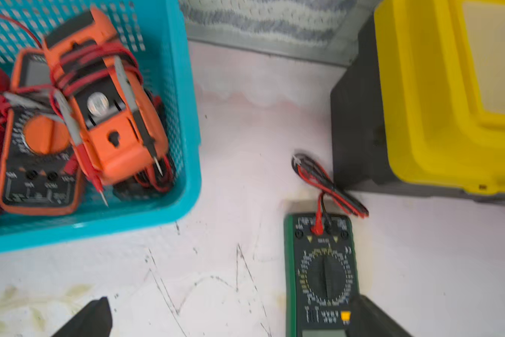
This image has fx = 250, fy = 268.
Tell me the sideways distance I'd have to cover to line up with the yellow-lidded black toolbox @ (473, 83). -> Right by 175 mm
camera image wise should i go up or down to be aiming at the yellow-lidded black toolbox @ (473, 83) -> Up
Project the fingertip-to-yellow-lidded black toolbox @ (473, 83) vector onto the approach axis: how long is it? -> 124 mm
